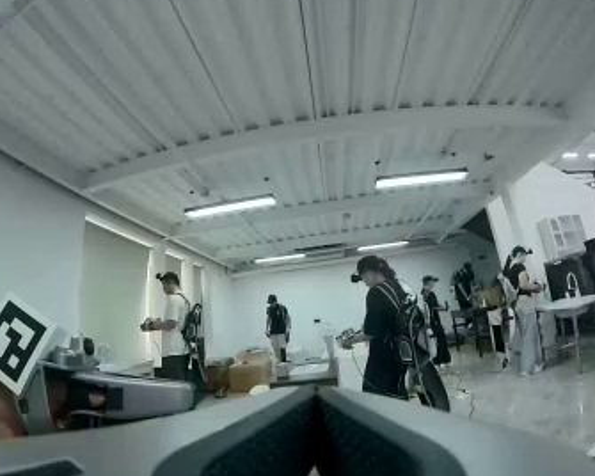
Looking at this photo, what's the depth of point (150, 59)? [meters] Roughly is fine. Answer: Point (150, 59) sits about 1.6 meters away.
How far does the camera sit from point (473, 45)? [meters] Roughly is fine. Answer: It's 1.6 meters away.
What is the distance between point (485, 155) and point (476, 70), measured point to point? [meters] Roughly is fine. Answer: I'd say 1.1 meters.
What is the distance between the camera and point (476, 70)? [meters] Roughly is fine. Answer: It's 1.9 meters away.
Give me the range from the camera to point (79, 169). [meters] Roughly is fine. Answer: Roughly 2.6 meters from the viewpoint.
